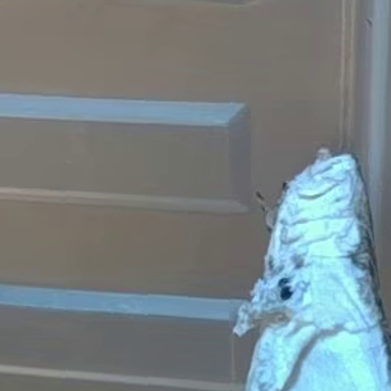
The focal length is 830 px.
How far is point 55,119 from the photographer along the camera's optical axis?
0.852ft

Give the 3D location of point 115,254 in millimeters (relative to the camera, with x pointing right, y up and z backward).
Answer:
(-25, -19, -267)

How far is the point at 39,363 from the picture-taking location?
0.934 feet

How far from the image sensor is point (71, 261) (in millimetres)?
272

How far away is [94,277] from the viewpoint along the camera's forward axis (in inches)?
10.68

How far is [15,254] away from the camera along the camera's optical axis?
0.276 metres

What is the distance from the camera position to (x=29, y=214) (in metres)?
0.271

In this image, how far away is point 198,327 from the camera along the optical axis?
0.266 m

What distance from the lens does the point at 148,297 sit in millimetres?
268

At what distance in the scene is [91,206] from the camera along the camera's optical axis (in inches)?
10.46
